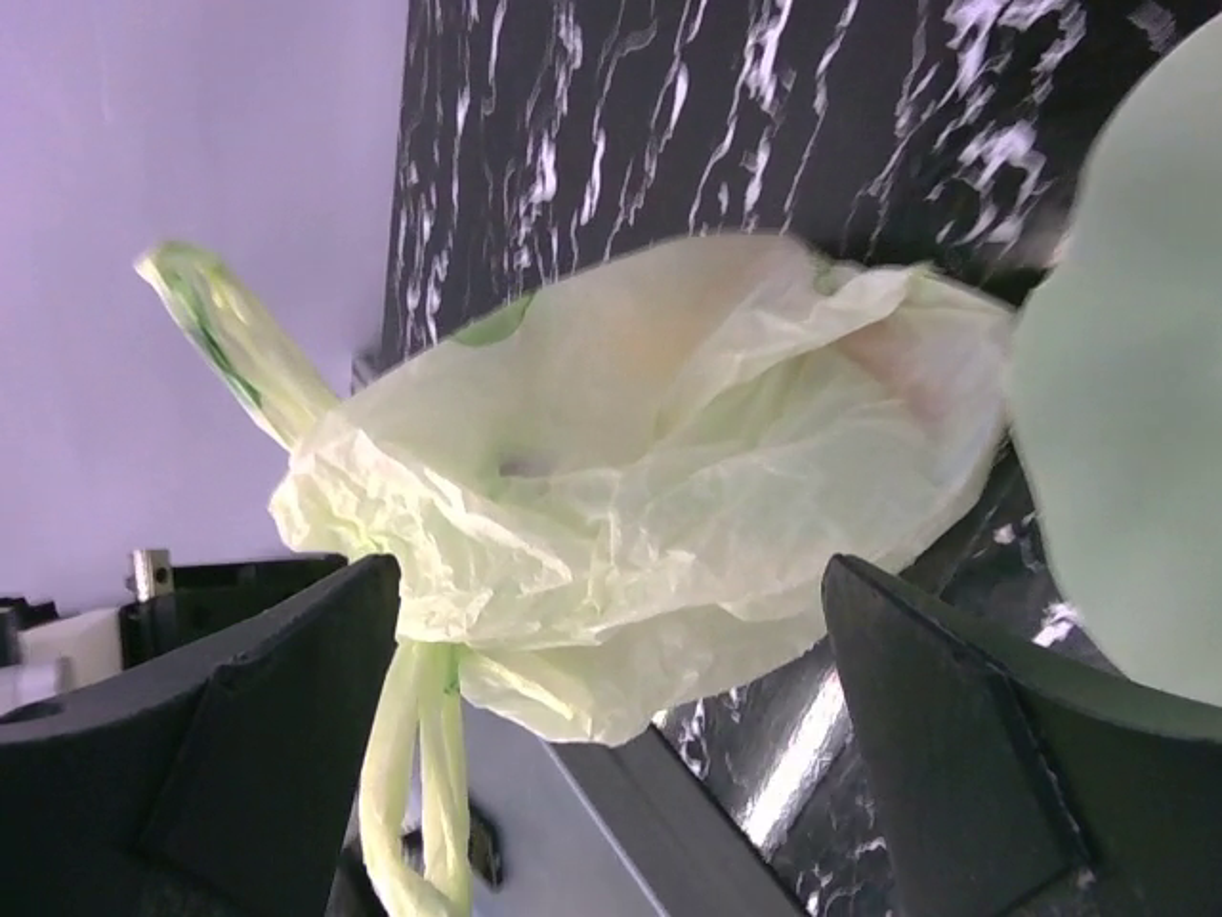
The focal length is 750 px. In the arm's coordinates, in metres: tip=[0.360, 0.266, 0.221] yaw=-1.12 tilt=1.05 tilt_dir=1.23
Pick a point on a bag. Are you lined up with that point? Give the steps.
Bag: at (617, 577)
Going straight down, the gripper lands at: (1050, 444)
Gap right in the image ~ -0.051 m
Gap up in the image ~ -0.027 m
Image right, in the arm's axes = (cos(yaw), sin(yaw)) = (cos(-1.12), sin(-1.12)) = (0.436, -0.900)
Image up, in the arm's axes = (-sin(yaw), cos(yaw)) = (0.900, 0.436)
Move = gap right * image right + gap up * image up = -0.051 * (0.436, -0.900) + (-0.027) * (0.900, 0.436) = (-0.047, 0.034) m
New position = tip + move = (0.360, 0.266) + (-0.047, 0.034) = (0.313, 0.300) m
Length of the move = sqrt((-0.047)**2 + 0.034**2) = 0.058 m
Lined up (within 0.02 m)? 0.058 >= 0.02, so no
